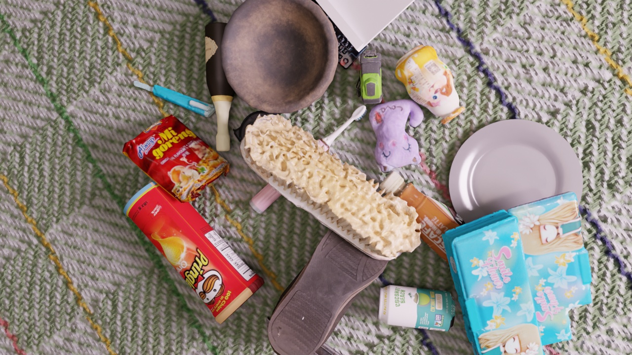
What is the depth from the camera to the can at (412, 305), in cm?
63.6
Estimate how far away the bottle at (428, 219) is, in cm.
62.9
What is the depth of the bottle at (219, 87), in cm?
67.0
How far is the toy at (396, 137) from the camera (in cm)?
64.4
